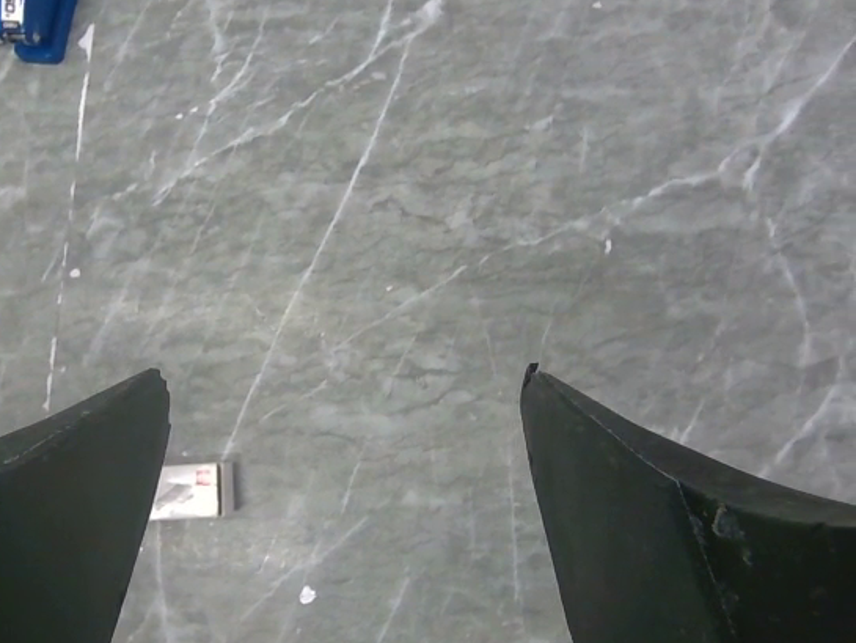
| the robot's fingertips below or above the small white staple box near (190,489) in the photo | Above. |
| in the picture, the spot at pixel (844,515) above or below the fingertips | Below. |
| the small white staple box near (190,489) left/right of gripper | Left. |
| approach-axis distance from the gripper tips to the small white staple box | 6 cm. |
